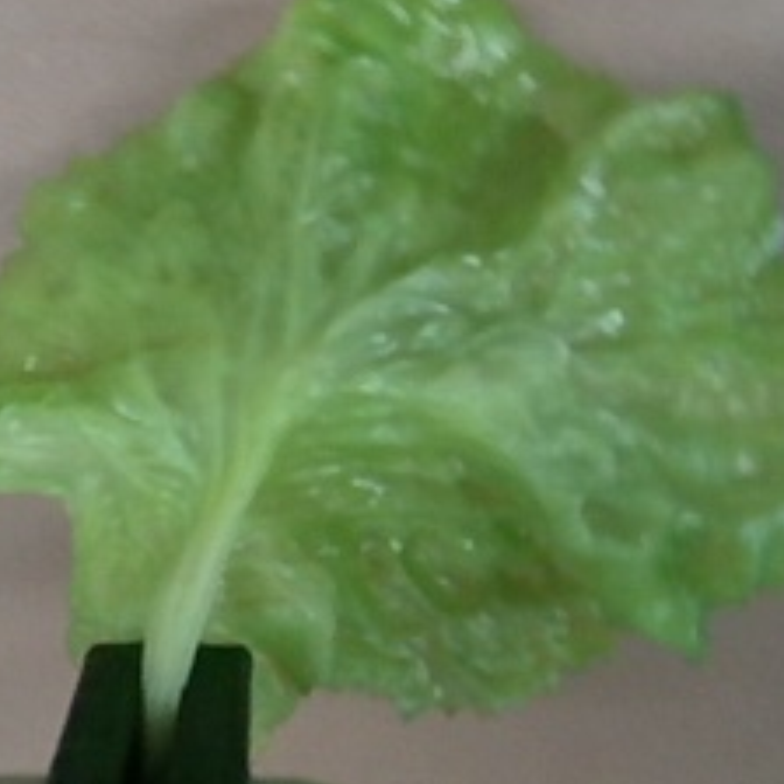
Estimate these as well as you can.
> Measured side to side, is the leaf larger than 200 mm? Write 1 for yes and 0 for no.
0
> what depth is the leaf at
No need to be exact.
198 mm.
